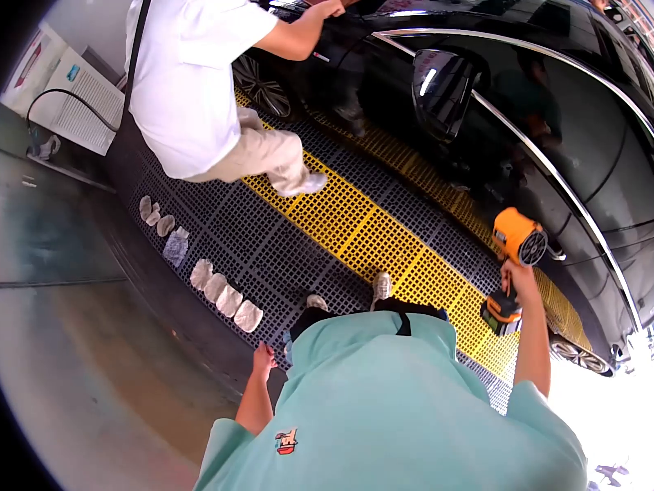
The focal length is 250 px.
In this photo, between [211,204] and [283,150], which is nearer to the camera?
[283,150]

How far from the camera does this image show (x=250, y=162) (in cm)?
84.0

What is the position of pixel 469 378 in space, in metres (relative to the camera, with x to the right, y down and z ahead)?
(0.223, 0.219, 0.317)

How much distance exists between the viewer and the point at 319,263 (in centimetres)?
152.5

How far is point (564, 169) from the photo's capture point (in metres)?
0.800

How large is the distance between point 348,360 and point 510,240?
1.291 ft

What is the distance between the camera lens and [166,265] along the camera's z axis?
161.5 cm

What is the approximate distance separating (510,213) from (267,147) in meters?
0.807

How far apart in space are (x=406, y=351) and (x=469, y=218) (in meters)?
1.266

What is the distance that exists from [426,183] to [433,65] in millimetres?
924

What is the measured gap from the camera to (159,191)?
5.284 ft

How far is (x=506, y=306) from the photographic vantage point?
0.470 m

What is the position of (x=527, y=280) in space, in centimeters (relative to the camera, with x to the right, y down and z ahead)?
(42.4, 7.9, 40.7)

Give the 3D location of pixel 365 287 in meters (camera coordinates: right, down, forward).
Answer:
(0.236, 0.259, 1.529)

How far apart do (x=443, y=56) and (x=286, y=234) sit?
1264 mm

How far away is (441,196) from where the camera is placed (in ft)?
4.575

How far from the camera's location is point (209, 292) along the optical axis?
153.4 centimetres

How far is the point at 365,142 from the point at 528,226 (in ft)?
3.976

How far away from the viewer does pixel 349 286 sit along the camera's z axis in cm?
152.2
